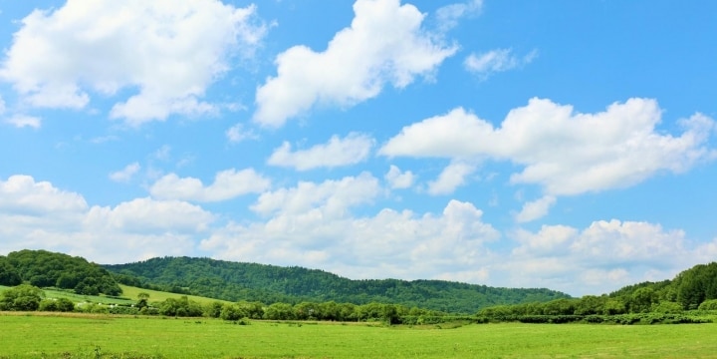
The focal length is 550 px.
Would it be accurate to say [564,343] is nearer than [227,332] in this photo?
Yes

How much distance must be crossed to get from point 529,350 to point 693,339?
1840 centimetres

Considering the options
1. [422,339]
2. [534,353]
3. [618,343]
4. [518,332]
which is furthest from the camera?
[518,332]

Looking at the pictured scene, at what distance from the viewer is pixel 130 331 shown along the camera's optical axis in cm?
7162

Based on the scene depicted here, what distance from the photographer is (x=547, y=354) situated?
42469 millimetres

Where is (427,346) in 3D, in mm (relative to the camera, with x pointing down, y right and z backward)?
(16519, 6854, -54375)

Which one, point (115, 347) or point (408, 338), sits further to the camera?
point (408, 338)

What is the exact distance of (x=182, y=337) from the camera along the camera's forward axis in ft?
210

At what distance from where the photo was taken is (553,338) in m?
60.9

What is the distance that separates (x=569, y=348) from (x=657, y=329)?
34.7m

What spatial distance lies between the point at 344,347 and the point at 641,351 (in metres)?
26.9

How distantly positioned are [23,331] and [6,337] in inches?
369

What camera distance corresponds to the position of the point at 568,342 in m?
54.7

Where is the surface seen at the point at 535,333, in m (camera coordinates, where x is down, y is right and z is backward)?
(20.18, 23.18, -72.00)

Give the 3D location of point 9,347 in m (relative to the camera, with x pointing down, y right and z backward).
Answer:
(14.58, -30.34, -47.72)

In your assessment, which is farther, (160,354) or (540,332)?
(540,332)

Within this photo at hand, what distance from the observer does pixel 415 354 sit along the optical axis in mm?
46406

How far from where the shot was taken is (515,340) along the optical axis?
5972 cm

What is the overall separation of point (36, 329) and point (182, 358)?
39205 mm

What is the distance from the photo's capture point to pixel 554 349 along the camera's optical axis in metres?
47.2

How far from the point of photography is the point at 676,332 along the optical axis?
65.2 meters

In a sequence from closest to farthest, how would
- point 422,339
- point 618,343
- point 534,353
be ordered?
point 534,353 → point 618,343 → point 422,339

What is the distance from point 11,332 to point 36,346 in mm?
18910
